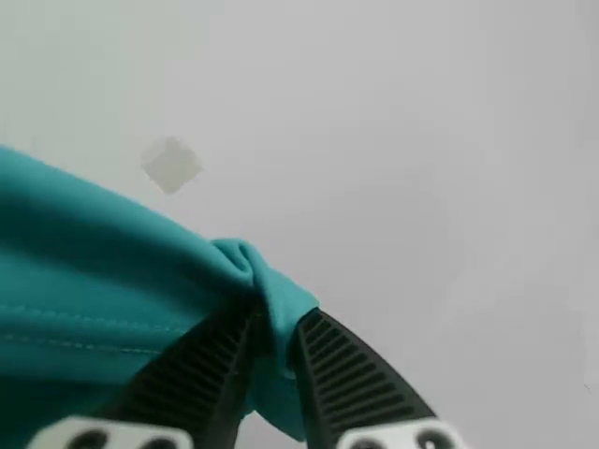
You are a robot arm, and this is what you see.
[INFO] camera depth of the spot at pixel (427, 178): 50.3 centimetres
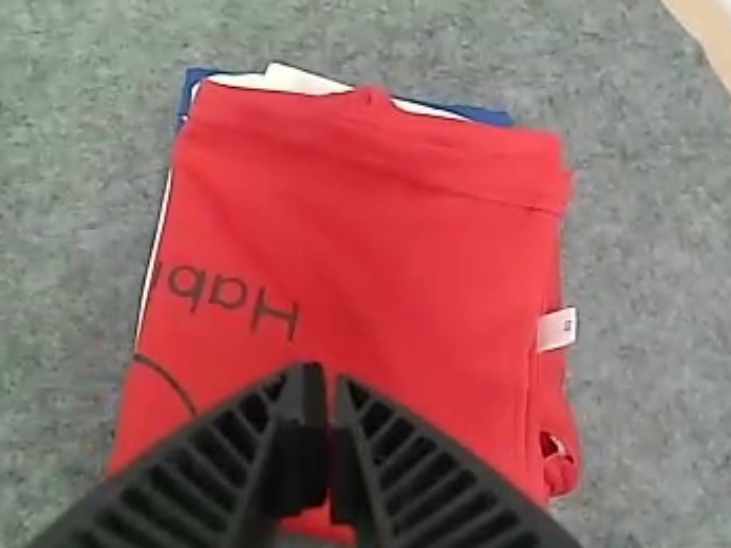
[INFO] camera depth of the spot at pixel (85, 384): 35.5 centimetres
